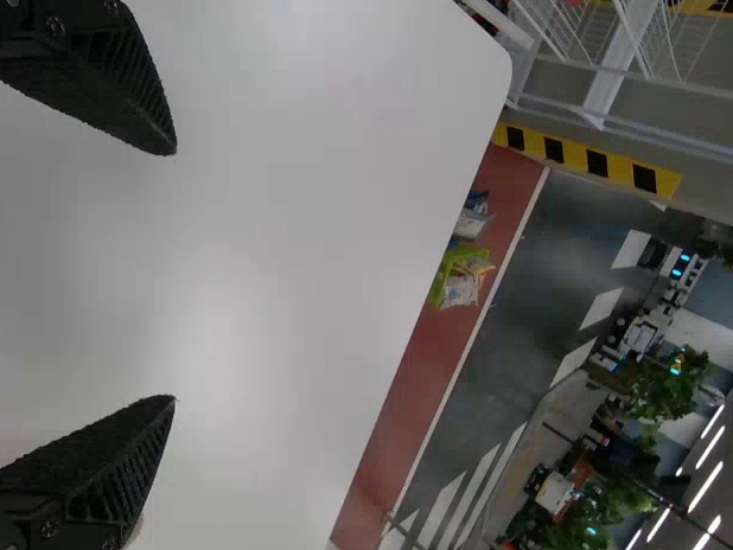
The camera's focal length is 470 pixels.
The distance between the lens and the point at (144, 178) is 10.2 in.
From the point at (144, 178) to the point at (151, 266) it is 2.2 in.
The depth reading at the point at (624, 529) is 418.1 in.
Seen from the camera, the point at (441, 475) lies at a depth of 169.3 in.
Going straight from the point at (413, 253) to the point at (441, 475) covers 168.6 in.
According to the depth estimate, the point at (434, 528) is 199.3 in from the camera.
